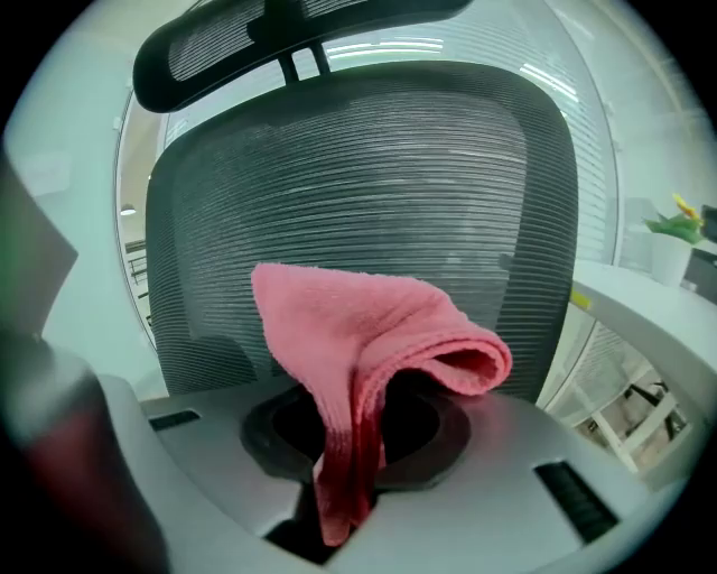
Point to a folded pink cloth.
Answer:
(359, 359)

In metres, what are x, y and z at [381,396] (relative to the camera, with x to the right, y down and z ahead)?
(0.010, 0.053, 0.070)

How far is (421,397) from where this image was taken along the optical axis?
6.2cm

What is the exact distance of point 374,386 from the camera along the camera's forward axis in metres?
0.067

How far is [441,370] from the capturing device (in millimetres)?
69

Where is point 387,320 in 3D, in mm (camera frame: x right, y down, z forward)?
(13, 19, 83)

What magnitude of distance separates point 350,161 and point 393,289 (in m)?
0.111

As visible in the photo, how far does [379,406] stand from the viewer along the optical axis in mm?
70

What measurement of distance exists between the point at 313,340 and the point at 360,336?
0.075 feet

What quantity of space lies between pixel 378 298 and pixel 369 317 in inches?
0.41

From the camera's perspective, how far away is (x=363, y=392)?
66 millimetres

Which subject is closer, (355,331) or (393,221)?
(355,331)

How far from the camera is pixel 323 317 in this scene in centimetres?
7.9

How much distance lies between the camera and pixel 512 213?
10.2 cm

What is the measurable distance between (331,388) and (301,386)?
0.043 feet

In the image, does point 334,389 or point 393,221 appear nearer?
point 334,389

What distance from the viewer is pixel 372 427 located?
0.218 feet
